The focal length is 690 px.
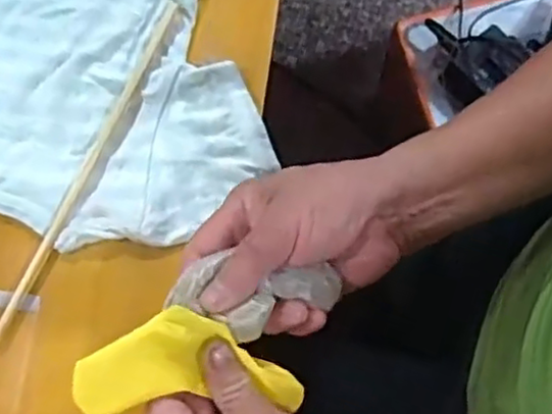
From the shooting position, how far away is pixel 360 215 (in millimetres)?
337

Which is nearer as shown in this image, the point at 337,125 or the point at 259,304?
the point at 259,304

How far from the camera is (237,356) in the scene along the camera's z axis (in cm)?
33.6

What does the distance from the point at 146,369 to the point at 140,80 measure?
0.193m

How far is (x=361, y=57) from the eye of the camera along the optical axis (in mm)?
1007

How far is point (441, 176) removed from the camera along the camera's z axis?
345mm

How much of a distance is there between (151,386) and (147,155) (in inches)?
6.14

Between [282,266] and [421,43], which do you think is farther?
[421,43]

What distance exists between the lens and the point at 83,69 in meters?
0.446

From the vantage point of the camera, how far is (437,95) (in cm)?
76.0

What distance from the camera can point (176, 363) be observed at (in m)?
0.337

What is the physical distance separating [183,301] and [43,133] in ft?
0.534

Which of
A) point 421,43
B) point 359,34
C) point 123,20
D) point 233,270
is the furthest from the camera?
point 359,34

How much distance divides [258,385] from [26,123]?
0.738 ft

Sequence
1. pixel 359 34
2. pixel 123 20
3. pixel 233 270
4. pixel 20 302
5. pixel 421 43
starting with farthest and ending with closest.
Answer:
1. pixel 359 34
2. pixel 421 43
3. pixel 123 20
4. pixel 20 302
5. pixel 233 270

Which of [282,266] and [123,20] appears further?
[123,20]

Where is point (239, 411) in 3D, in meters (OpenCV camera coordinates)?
(-0.017, 0.097, 0.329)

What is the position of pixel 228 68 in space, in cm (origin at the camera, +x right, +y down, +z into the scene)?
(-2.9, -8.6, 43.6)

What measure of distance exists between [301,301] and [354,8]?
748mm

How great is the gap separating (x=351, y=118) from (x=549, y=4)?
0.324m

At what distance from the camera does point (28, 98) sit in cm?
44.2

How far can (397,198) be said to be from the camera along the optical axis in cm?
34.1

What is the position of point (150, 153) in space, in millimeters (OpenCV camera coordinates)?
(-77, -33, 432)
